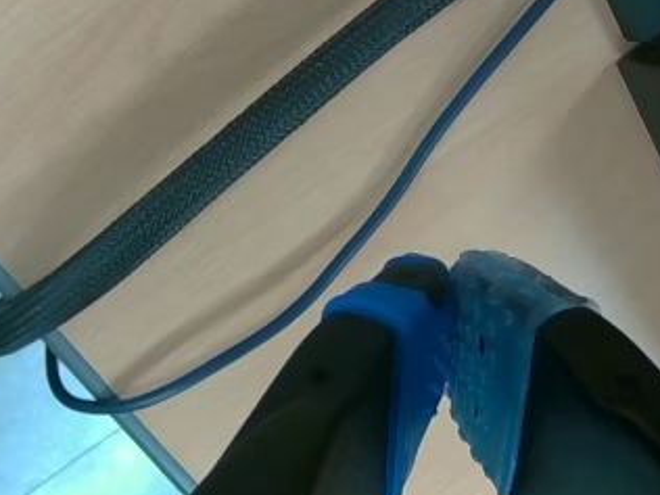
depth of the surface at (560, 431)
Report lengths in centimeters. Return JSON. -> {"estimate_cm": 9.5}
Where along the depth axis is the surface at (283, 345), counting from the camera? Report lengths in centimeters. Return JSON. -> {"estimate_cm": 32.2}
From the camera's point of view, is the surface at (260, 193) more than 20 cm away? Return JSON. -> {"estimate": true}
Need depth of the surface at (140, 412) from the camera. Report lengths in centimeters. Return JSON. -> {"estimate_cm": 31.8}
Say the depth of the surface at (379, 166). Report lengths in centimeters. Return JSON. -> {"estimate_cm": 30.8}
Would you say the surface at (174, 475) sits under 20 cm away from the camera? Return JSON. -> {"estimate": false}
